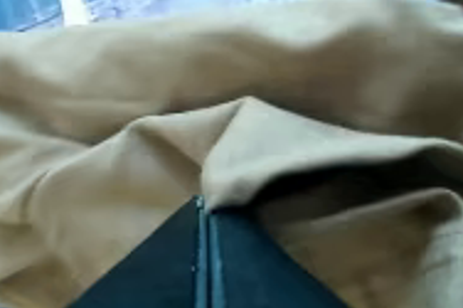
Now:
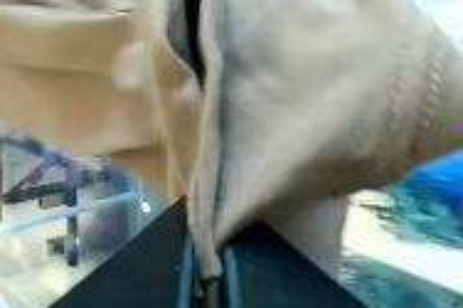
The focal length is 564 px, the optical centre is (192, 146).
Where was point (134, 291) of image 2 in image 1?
on the gripper
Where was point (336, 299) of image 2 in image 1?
on the gripper
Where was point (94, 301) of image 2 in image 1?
on the gripper
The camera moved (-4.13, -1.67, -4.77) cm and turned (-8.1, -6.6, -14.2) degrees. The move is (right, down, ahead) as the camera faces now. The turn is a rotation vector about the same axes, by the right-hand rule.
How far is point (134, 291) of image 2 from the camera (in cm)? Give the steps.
In image 1: it moves with the camera, so can't triangulate
Estimated depth ~ 10.7 cm
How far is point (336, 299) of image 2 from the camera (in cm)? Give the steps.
In image 1: it moves with the camera, so can't triangulate
Estimated depth ~ 10.5 cm
